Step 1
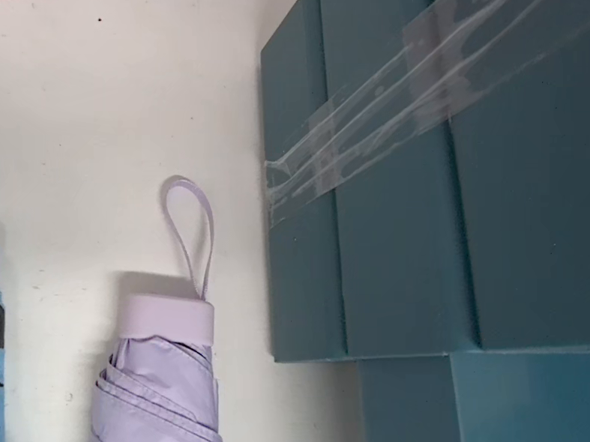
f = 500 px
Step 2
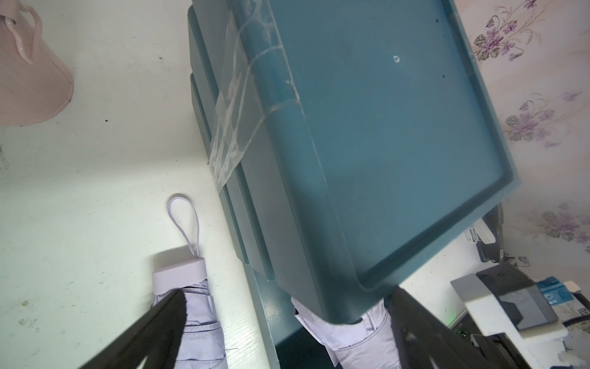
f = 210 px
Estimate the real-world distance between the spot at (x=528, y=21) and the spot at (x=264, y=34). 28.9 in or so.
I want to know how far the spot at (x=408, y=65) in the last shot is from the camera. 5.1 in from the camera.
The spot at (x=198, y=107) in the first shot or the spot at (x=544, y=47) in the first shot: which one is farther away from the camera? the spot at (x=198, y=107) in the first shot
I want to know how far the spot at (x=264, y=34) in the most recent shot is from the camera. It's about 3.4 in away.
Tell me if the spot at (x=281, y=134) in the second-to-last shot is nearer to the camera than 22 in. Yes.
